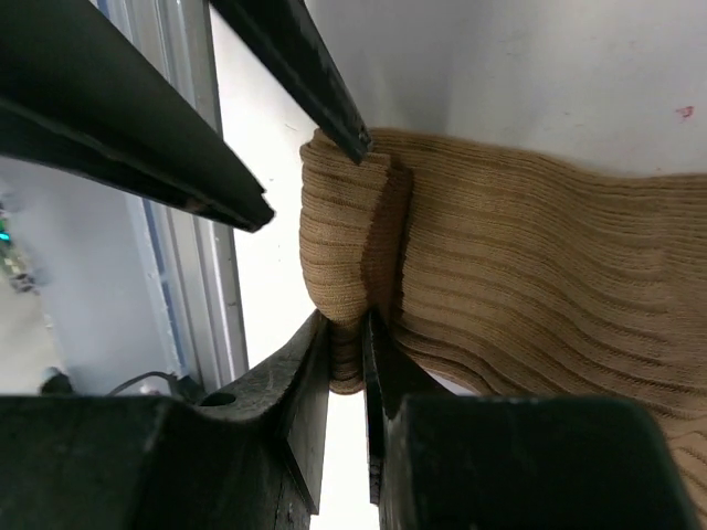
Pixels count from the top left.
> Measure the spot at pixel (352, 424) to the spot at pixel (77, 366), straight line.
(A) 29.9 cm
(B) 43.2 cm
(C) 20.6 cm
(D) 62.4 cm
(D)
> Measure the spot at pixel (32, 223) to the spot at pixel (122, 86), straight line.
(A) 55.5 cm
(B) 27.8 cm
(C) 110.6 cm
(A)
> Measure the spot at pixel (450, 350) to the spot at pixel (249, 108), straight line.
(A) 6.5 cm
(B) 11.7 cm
(B)
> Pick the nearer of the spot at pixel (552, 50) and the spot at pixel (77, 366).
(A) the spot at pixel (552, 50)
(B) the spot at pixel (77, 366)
(A)
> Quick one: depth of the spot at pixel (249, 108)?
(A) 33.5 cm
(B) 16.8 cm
(B)
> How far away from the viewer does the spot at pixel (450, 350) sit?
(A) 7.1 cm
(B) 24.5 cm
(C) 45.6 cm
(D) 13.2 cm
(D)
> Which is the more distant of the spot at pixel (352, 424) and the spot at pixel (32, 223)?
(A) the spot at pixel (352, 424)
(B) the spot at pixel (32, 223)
(B)
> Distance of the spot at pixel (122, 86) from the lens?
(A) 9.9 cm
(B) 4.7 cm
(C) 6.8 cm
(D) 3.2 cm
(C)
